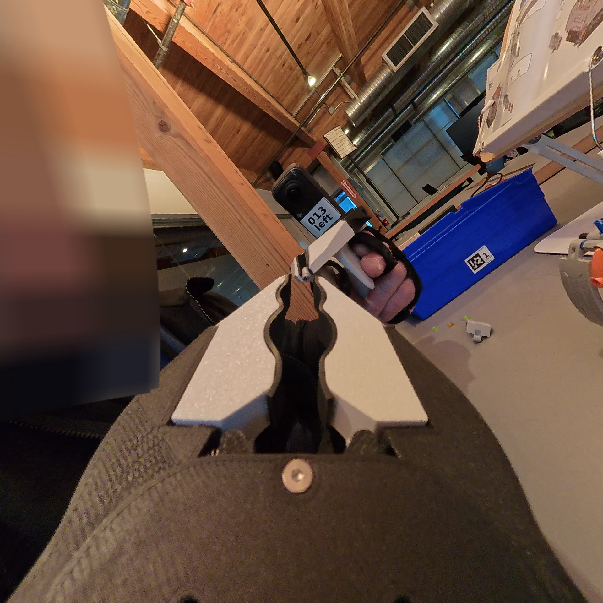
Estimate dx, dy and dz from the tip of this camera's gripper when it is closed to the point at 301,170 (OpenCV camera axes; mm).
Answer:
(0, -123, 113)

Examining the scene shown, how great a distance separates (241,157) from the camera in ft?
14.571

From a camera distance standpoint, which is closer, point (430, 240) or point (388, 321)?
point (388, 321)

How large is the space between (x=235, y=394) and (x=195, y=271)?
9.451ft

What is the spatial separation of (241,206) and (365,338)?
0.880 m

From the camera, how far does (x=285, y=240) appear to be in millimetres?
924

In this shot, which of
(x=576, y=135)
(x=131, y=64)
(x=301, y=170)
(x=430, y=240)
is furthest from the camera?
(x=131, y=64)

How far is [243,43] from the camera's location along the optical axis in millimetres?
2803

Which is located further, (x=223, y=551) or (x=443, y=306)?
(x=443, y=306)

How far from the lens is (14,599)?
0.039m

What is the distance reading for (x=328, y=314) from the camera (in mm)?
101

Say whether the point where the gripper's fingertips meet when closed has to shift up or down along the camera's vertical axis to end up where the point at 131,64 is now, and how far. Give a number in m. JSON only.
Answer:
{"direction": "up", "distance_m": 0.777}

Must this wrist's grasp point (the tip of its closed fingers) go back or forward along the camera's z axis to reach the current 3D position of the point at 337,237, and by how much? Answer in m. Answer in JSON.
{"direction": "forward", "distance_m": 0.029}

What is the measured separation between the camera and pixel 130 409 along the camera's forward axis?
6.5 centimetres

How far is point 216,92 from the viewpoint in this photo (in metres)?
3.061

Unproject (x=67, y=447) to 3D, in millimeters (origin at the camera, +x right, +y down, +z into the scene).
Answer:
(-226, 141, 244)

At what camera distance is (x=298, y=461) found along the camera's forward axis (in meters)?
0.052

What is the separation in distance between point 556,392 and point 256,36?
407.0 cm

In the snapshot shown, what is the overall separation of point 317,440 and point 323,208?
31.1 cm

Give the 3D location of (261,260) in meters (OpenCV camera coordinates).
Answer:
(-0.145, -0.146, 0.907)

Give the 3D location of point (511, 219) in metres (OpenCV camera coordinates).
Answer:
(0.346, -0.135, 0.416)

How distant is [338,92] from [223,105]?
242.9 cm

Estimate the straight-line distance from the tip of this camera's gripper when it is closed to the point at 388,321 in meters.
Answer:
0.156

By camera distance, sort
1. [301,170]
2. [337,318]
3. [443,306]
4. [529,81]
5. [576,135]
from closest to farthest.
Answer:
[337,318], [301,170], [529,81], [443,306], [576,135]

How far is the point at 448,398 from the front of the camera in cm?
6.9

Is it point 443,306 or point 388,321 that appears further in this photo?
point 443,306
